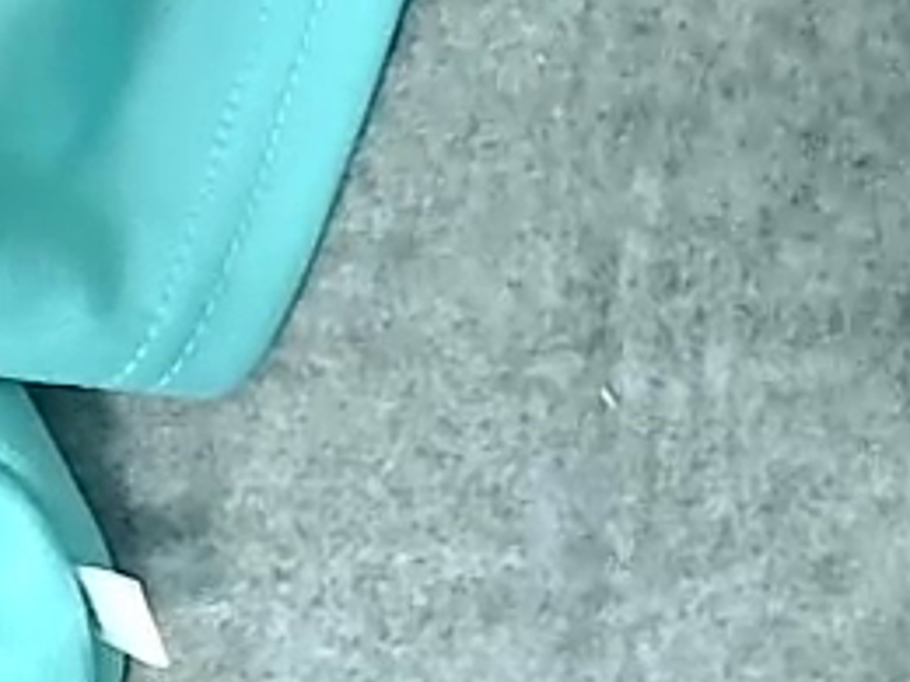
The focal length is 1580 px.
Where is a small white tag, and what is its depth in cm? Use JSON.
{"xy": [124, 620], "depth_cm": 21.4}
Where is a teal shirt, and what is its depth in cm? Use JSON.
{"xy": [33, 124], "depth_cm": 18.7}
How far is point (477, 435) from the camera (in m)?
0.216
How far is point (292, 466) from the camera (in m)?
0.219
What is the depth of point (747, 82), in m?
0.203
